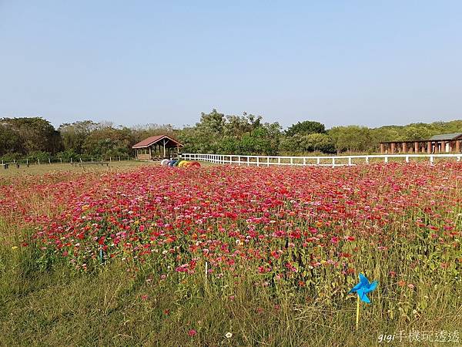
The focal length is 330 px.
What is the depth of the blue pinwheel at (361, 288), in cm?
250.4
